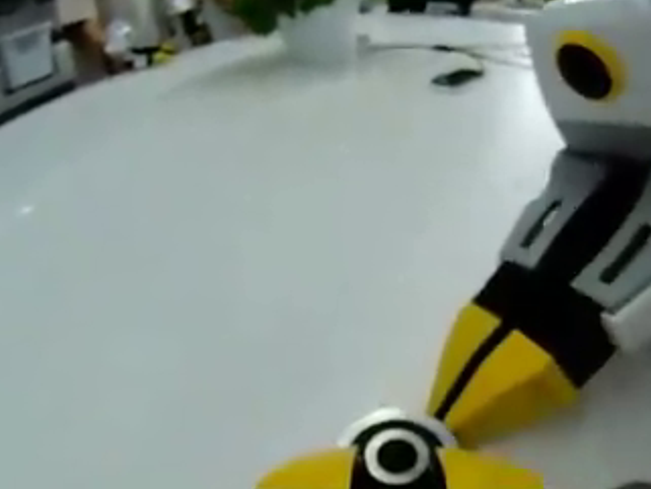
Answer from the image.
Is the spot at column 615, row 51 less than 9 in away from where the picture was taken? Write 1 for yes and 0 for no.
1
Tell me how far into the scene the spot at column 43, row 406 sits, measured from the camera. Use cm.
Approx. 16.2 cm.
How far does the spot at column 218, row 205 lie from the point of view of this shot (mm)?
Approx. 300 mm.
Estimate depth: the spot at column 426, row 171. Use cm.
Approx. 32.0 cm.
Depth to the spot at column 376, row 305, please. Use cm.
Approx. 20.3 cm.
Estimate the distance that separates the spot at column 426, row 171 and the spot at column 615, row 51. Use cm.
Approx. 21.8 cm.
